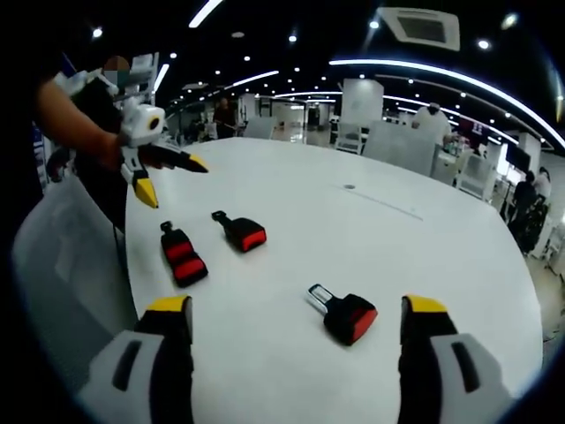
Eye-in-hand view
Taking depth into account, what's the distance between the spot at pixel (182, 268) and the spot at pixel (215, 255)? About 0.073 metres
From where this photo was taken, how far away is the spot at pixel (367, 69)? About 3.392 metres
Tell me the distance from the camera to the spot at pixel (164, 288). About 0.212 metres
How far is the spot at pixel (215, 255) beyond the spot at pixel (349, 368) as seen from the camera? About 0.147 metres
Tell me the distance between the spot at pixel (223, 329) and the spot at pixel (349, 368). About 0.143 metres
